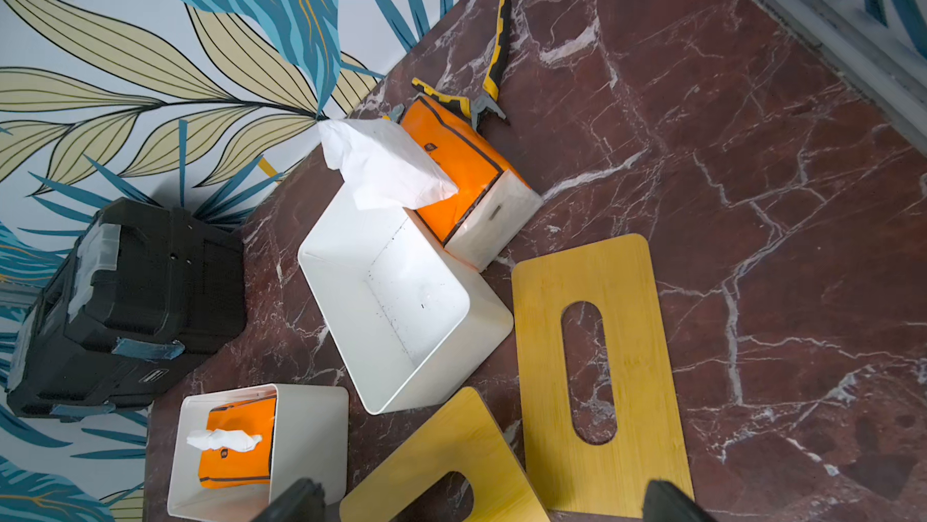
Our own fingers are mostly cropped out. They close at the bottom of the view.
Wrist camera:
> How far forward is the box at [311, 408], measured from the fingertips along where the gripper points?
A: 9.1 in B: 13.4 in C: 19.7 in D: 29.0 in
A: 9.1 in
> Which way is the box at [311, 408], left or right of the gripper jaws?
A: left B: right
A: left
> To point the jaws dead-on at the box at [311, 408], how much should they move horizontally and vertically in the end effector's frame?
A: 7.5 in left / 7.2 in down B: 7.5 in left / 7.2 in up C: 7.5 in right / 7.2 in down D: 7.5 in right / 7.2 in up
A: 7.5 in left / 7.2 in down
